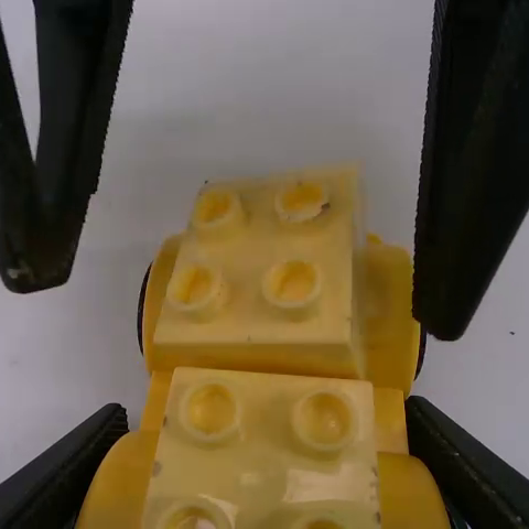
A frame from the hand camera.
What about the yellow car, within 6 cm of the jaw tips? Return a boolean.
True
